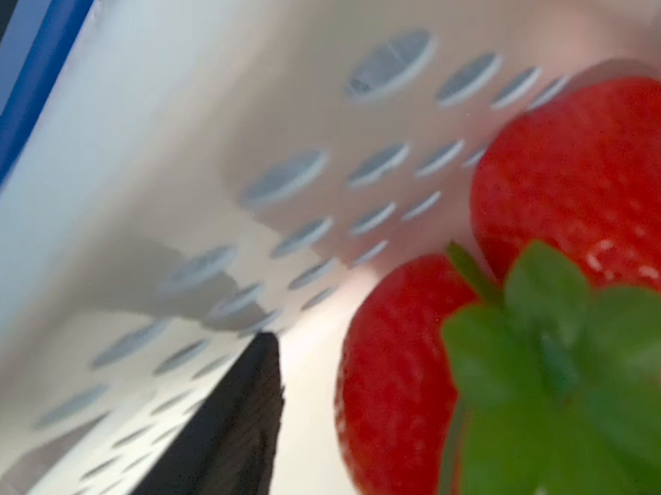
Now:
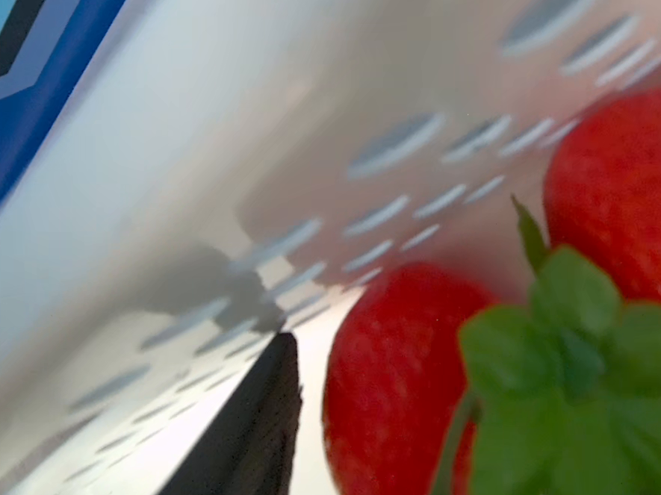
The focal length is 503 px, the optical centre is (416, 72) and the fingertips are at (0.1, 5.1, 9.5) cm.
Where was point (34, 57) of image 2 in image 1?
out of view
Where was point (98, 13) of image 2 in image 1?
[57, 42]
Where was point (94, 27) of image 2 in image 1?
[54, 56]
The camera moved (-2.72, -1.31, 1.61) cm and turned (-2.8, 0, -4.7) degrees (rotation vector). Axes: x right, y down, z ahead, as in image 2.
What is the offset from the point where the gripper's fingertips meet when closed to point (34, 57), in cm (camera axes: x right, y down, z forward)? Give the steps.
Same point in image 1: out of view, so can't triangulate
Depth ~ 19.8 cm
Right of the camera = (x - centre x) * depth / focal length = (34 - 416) * 19.8 / 503 = -15.0 cm
Down from the camera = (y - centre y) * depth / focal length = (57 - 72) * 19.8 / 503 = -0.6 cm
From the fingertips = (right, down, depth) - fingertips = (-15.0, -0.6, 19.8) - (0.1, 5.1, 9.5) = (-15.1, -5.7, 10.3) cm
Is that point where the fingertips would close? no
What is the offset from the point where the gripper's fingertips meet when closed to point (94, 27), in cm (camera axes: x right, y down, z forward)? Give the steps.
Same point in image 1: (54, 56)
Lens distortion: small
Without the rotation = (54, 56) rotated by (2.8, 0, 4.7) degrees = (56, 2)
Shift in x = 56 - 94 = -38 px
Pixels from centre = 56 - 416 = -360 px
Depth = (focal length * move right - pixels from centre * move ahead) / shift = (503 * (-2.72) - (-360) * 1.61) / (-38) = (-1368.16 - (-579.6)) / (-38) = -788.56 / (-38) = 20.8 cm
Right of the camera ~ -13.3 cm
Down from the camera ~ -1.7 cm
From the fingertips = (right, down, depth) - fingertips = (-13.3, -1.7, 20.8) - (0.1, 5.1, 9.5) = (-13.4, -6.8, 11.3) cm
Is that point where the fingertips would close? no
